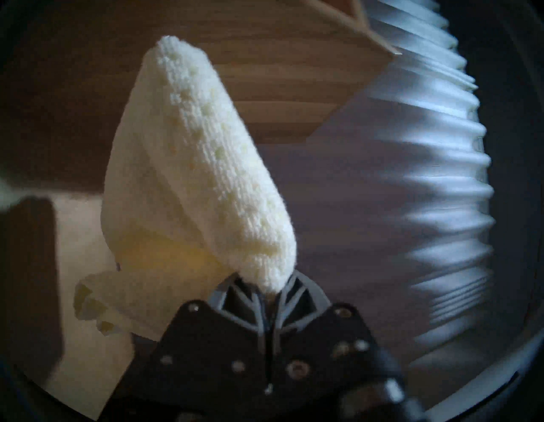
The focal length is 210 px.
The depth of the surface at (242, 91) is 22.0cm.
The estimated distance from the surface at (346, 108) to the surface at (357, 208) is 55.0cm.
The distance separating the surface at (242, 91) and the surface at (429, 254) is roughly 145.3cm.
